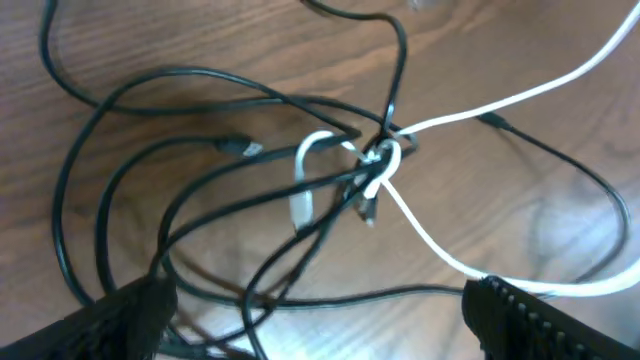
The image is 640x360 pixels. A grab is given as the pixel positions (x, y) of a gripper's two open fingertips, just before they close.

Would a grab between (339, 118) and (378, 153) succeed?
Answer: No

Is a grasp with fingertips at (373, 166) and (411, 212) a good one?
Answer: No

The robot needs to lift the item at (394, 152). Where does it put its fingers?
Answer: [[349, 139], [391, 184]]

